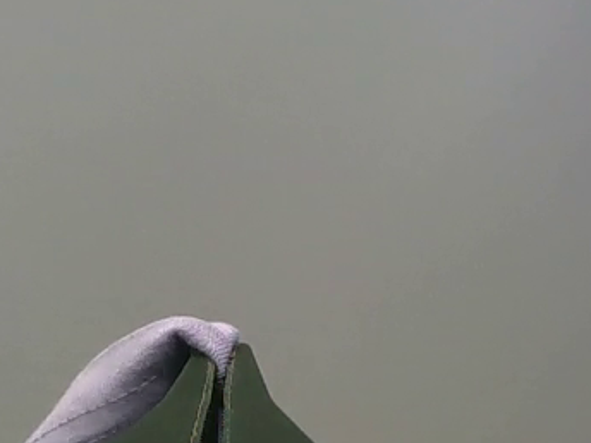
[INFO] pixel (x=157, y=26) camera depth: 65 centimeters
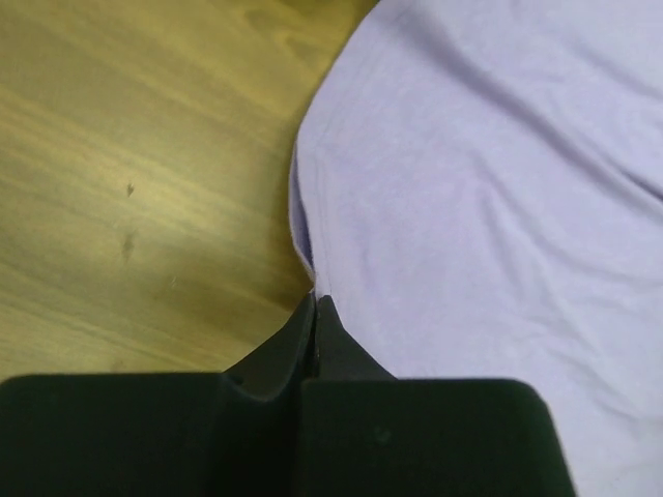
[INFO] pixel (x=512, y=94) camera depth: 26 centimeters
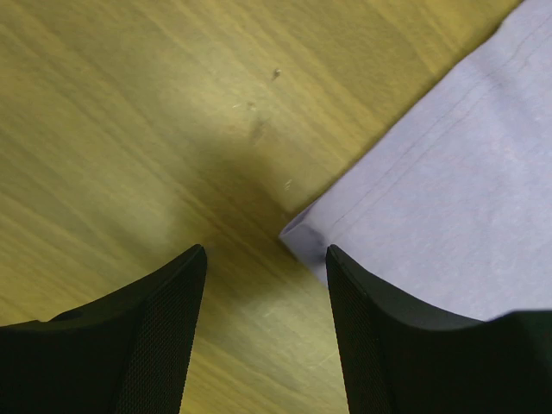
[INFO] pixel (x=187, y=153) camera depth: 14 centimeters
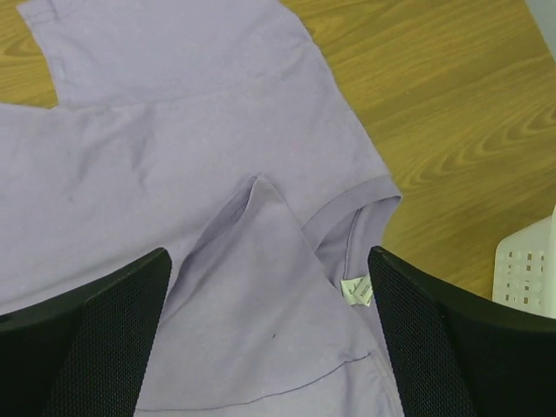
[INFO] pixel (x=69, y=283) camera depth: 27 centimeters
